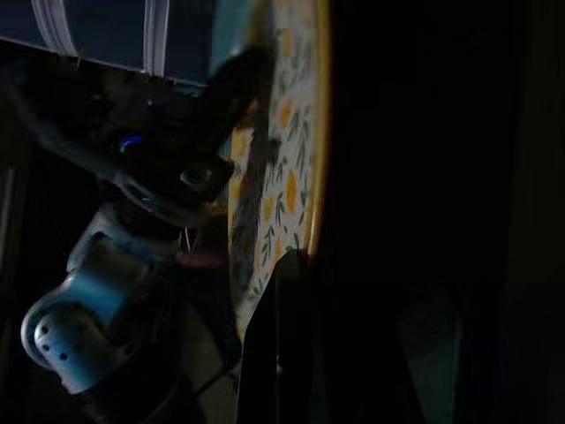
From the viewpoint of this photo, pixel (x=251, y=218) is twenty-two centimetres away.
Seen from the camera, of pixel (x=112, y=22) and pixel (x=545, y=353) the further one is pixel (x=112, y=22).
A straight line from pixel (x=247, y=117) to pixel (x=86, y=386) would be twenty-one centimetres long.
Pixel (x=247, y=117) appears at a camera distance of twenty-four centimetres.
Measured from the camera, the farther of pixel (x=86, y=386) and pixel (x=56, y=124) is pixel (x=86, y=386).
The range from the camera to pixel (x=234, y=75) is twenty-one centimetres.
Measured in 3D, the distance from pixel (x=56, y=124) to pixel (x=234, y=75) is ten centimetres.
